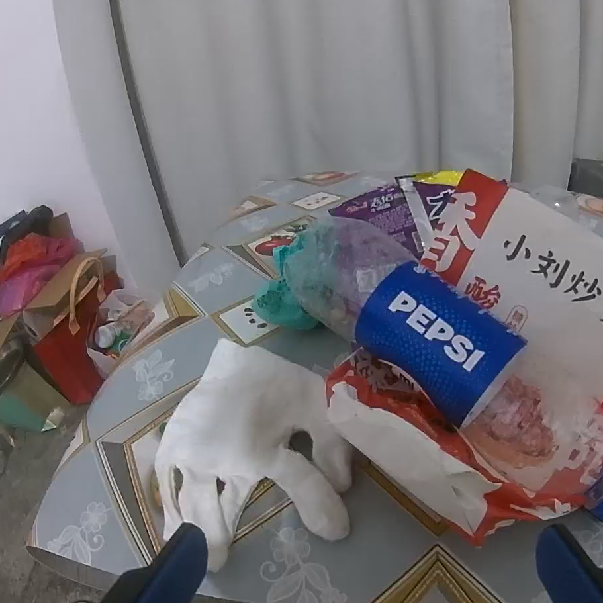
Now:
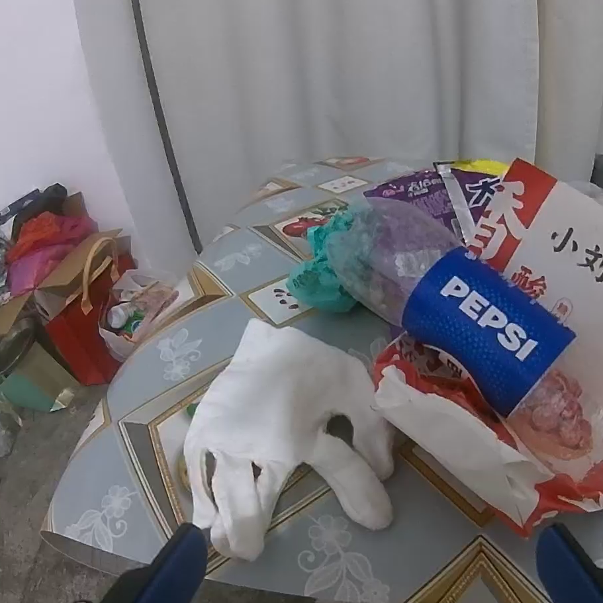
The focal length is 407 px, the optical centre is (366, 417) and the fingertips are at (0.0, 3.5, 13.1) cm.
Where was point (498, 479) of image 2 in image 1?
[444, 490]
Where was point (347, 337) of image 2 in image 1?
[311, 354]
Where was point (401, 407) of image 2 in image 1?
[349, 421]
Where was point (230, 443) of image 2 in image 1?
[195, 459]
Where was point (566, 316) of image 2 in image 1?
[521, 323]
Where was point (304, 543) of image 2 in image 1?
[266, 555]
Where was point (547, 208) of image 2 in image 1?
[498, 217]
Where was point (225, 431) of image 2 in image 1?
[191, 448]
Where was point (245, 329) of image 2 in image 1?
[214, 349]
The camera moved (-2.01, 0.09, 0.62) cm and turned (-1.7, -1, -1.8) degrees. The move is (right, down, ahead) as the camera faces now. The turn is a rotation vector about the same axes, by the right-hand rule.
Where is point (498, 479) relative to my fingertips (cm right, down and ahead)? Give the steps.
Match in image 1: (444, 490)
Lens distortion: too large to triangulate
Depth by eye ~ 16.3 cm
Right of the camera ~ 5.5 cm
Down from the camera ~ 2.6 cm
From the fingertips = (right, down, depth) - fingertips = (5.5, 2.6, 16.3) - (0.0, 3.5, 13.1) = (5.5, -0.9, 3.2) cm
Between the fingers? no
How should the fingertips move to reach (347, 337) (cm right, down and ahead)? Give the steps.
Match in image 1: (311, 354)
Lens distortion: small
Corrected for the turn = (311, 354) rotated by (1.7, 1, 1.8) degrees = (320, 340)
Disparity in x = 320 - 347 = -27 px
Pixels from centre = 320 - 366 = -46 px
Depth = (focal length * move right - pixels from centre * move ahead) / disparity = (407 * (-2.01) - (-46) * 0.62) / (-27) = (-818.07 - (-28.52)) / (-27) = -789.55 / (-27) = 29.2 cm
Right of the camera = (x - centre x) * depth / focal length = (347 - 366) * 29.2 / 407 = -1.4 cm
Down from the camera = (y - centre y) * depth / focal length = (337 - 417) * 29.2 / 407 = -5.7 cm
From the fingertips = (right, down, depth) - fingertips = (-1.4, -5.7, 29.2) - (0.0, 3.5, 13.1) = (-1.4, -9.2, 16.1) cm
Between the fingers? no
